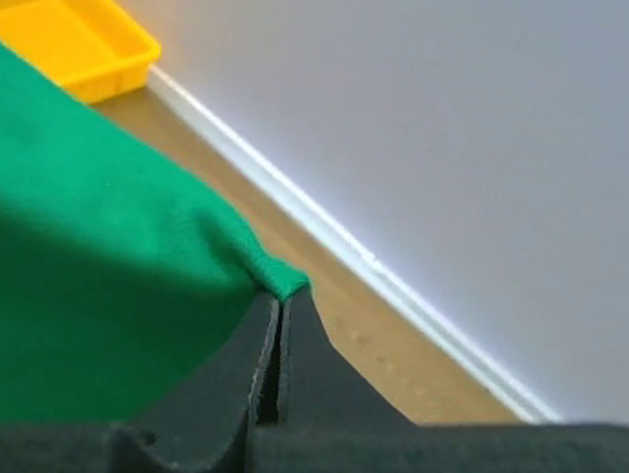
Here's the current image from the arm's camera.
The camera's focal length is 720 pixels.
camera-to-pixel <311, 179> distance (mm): 867
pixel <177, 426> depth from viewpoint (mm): 80
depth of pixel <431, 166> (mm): 740
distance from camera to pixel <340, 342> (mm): 764
